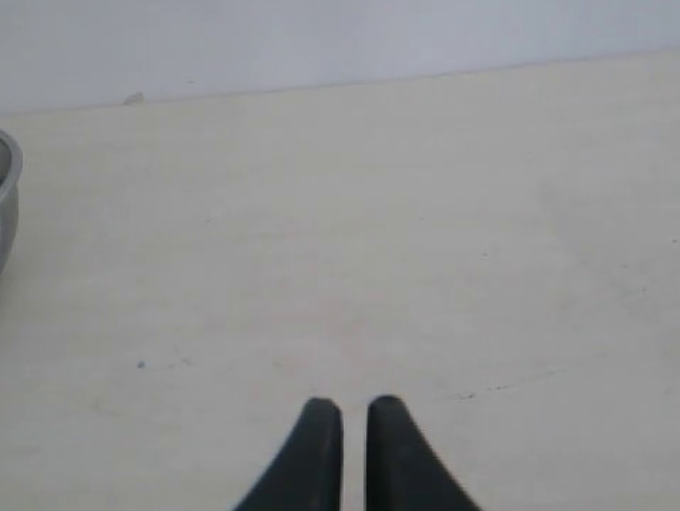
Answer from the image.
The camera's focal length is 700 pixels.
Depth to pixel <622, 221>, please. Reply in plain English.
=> Around 44.5 centimetres.
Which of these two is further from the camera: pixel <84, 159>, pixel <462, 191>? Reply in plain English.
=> Probably pixel <84, 159>.
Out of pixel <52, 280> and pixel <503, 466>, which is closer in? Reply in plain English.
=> Pixel <503, 466>, I think.
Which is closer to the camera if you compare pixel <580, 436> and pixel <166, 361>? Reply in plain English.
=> Pixel <580, 436> is the nearer one.
